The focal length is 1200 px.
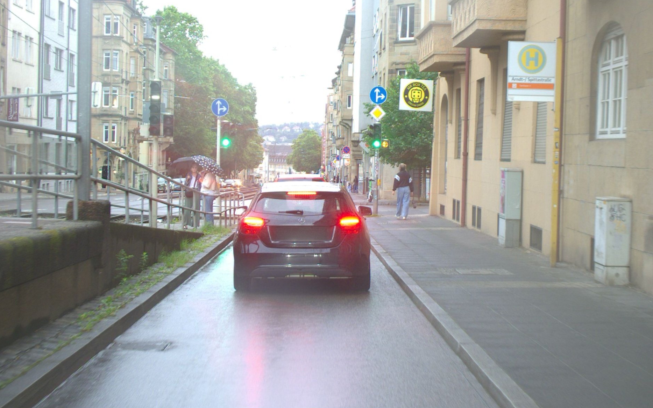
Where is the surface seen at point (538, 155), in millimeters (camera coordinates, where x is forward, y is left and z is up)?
(22481, -3974, 904)

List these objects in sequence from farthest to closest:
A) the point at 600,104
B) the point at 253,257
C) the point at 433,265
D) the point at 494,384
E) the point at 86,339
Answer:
1. the point at 433,265
2. the point at 600,104
3. the point at 253,257
4. the point at 86,339
5. the point at 494,384

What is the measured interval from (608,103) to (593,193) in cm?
138

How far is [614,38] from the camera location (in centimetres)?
1712

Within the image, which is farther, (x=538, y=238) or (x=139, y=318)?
(x=538, y=238)

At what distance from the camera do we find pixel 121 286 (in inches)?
547

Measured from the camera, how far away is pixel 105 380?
8.87 metres

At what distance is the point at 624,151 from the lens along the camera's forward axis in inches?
634

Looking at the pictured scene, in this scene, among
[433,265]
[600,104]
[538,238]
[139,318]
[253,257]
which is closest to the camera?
[139,318]

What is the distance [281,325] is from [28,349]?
3558 mm

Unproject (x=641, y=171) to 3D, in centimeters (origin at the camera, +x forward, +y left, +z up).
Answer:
(1517, -398, 40)

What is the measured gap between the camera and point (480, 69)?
3108 cm

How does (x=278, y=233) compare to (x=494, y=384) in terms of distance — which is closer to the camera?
(x=494, y=384)

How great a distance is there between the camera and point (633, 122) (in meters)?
16.1

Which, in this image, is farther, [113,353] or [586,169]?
[586,169]

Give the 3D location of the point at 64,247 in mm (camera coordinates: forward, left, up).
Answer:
(10330, 2254, -369)

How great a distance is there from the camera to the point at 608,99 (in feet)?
57.3

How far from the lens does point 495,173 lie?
28052mm

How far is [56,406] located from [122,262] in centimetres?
611

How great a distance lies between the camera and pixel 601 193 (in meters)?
17.4

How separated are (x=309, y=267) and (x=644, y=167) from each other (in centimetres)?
442

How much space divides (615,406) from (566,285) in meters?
8.26

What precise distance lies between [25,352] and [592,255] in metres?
10.8
